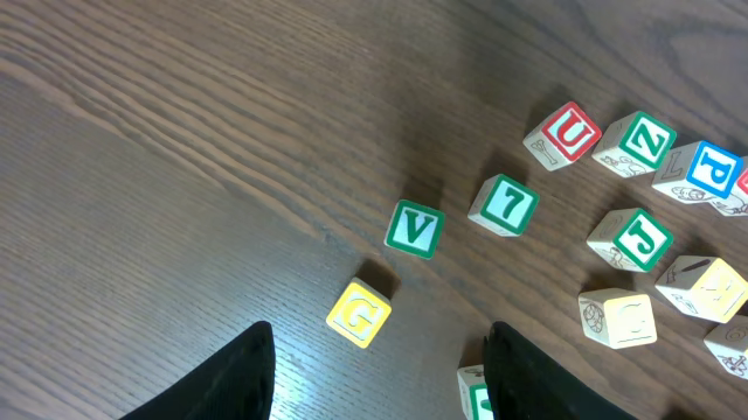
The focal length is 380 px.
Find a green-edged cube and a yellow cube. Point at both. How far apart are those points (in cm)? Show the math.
Green-edged cube: pixel (416, 222), depth ≈ 23.3 cm
Yellow cube: pixel (362, 309), depth ≈ 22.9 cm
Gap in the image plane ≈ 6.2 cm
Depth gap = 23.3 − 22.9 = 0.4 cm
Total distance = √(gap in the image plane² + depth gap²) = √(6.2² + 0.4²) = 6.2 cm
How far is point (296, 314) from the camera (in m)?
0.257
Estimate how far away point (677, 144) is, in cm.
27.1
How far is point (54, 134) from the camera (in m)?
0.263
